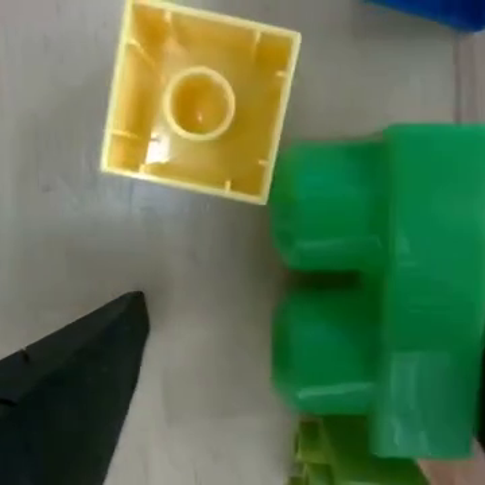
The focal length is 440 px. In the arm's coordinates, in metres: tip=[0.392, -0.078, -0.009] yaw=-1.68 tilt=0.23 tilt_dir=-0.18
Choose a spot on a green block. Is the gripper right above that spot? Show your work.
Green block: at (400, 291)
Going straight down, the gripper lands at: (298, 313)
Offset right in the picture ≈ 0.014 m
Offset up in the picture ≈ 0.014 m
Picture right, in the arm's axes = (cos(yaw), sin(yaw)) = (cos(-1.68), sin(-1.68)) = (-0.109, -0.994)
Picture up, in the arm's axes = (-sin(yaw), cos(yaw)) = (0.994, -0.109)
Move = offset right × picture right + offset up × picture up = 0.014 × (-0.109, -0.994) + 0.014 × (0.994, -0.109) = (0.012, -0.015) m
Goal = tip + move = (0.392, -0.078) + (0.012, -0.015) = (0.404, -0.093) m
Length of the move = √(0.012² + (-0.015)²) = 0.019 m
Lined up (within 0.02 m)? 0.019 < 0.02, so yes
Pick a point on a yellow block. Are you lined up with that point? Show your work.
Yellow block: at (198, 100)
Going straight down, the gripper lands at: (298, 313)
Offset right in the picture ≈ -0.022 m
Offset up in the picture ≈ 0.048 m
Picture right, in the arm's axes = (cos(yaw), sin(yaw)) = (cos(-1.68), sin(-1.68)) = (-0.109, -0.994)
Picture up, in the arm's axes = (-sin(yaw), cos(yaw)) = (0.994, -0.109)
Move = offset right × picture right + offset up × picture up = -0.022 × (-0.109, -0.994) + 0.048 × (0.994, -0.109) = (0.050, 0.017) m
Goal = tip + move = (0.392, -0.078) + (0.050, 0.017) = (0.442, -0.061) m
Length of the move = √(0.050² + 0.017²) = 0.053 m
Lined up (within 0.02 m)? 0.053 ≥ 0.02, so no
